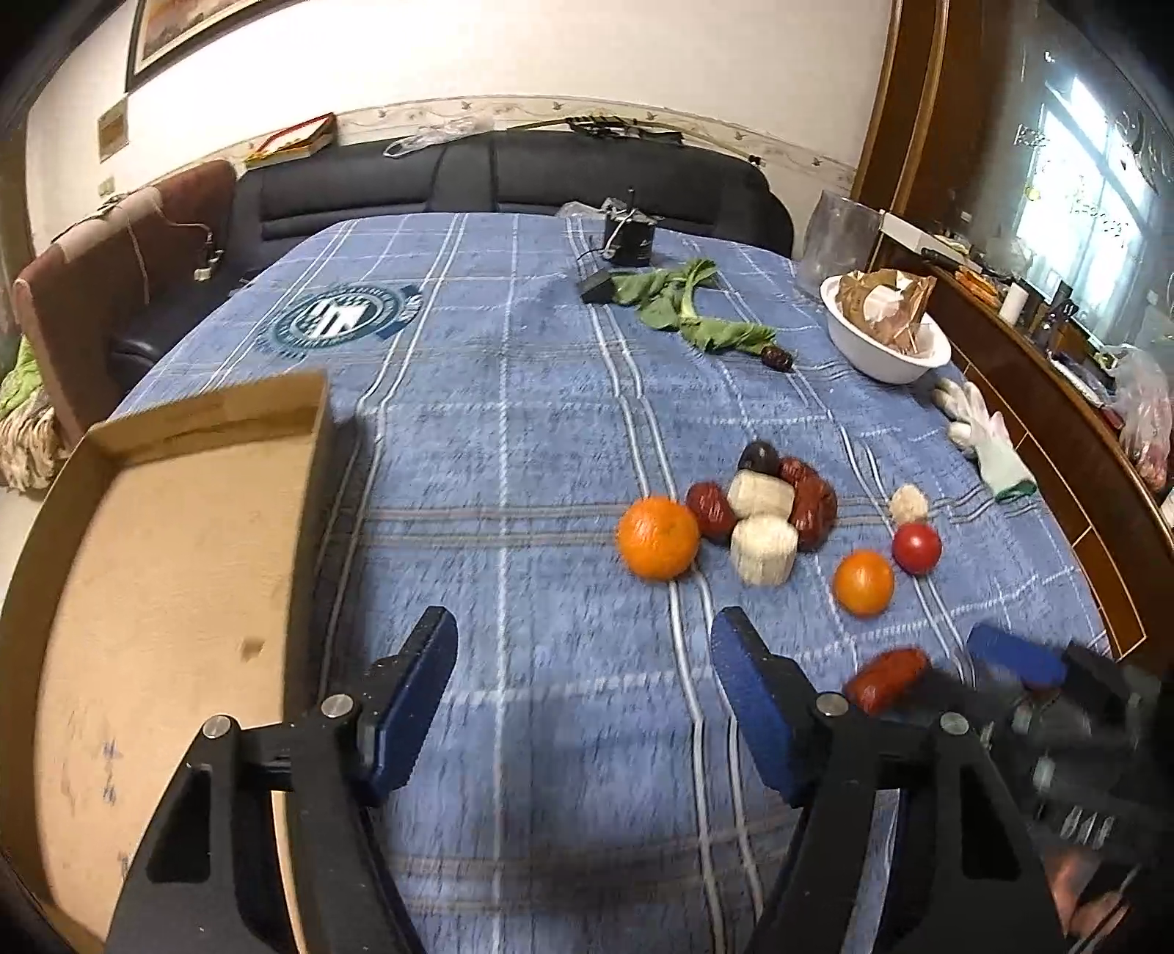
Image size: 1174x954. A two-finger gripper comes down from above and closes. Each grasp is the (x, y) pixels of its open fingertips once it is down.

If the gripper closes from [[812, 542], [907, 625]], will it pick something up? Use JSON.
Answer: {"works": false, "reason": "blocked"}

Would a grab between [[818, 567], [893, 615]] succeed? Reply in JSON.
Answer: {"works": true}

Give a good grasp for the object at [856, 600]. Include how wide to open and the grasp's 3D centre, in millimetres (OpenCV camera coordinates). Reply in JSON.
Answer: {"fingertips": [[807, 597], [899, 583]], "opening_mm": 67, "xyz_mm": [136, 48, 192]}

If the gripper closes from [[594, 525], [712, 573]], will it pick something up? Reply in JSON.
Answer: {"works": true}

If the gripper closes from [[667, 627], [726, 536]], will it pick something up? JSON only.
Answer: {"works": false, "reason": "slips"}

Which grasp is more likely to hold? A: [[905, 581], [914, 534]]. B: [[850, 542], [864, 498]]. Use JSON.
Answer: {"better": "A", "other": "misses"}

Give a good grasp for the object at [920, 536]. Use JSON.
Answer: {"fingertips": [[882, 536], [936, 575]]}

